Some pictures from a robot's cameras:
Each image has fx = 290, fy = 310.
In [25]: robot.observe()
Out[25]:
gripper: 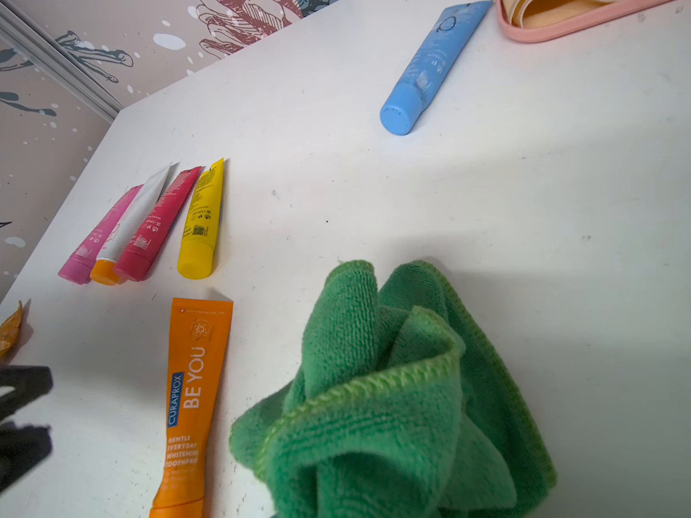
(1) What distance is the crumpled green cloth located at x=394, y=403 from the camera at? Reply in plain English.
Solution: Close to 2.5 in.
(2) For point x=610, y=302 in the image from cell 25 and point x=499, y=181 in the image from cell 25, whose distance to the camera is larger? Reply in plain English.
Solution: Point x=499, y=181 in the image from cell 25 is farther.
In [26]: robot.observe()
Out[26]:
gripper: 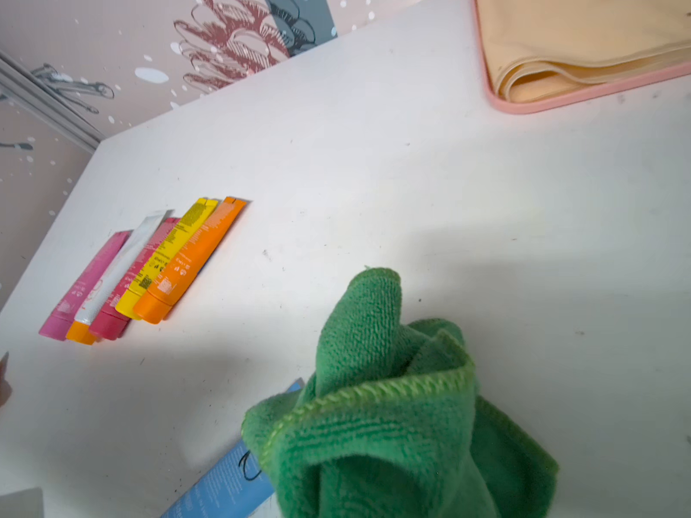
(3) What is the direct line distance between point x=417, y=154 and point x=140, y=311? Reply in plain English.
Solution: 11.4 in or so.
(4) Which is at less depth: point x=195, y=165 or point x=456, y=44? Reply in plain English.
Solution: Point x=456, y=44 is in front.
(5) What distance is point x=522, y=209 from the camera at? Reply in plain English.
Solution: Depth: 7.1 in.
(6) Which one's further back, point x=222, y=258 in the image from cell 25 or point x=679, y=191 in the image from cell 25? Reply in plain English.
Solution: point x=222, y=258 in the image from cell 25
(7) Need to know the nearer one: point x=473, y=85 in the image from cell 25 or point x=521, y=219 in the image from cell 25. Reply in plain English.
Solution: Point x=521, y=219 in the image from cell 25 is nearer.
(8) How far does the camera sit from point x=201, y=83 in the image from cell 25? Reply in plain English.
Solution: It's roughly 18.2 in from the lens.
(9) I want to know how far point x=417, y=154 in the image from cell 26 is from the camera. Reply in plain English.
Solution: The camera is 9.2 in from point x=417, y=154 in the image from cell 26.
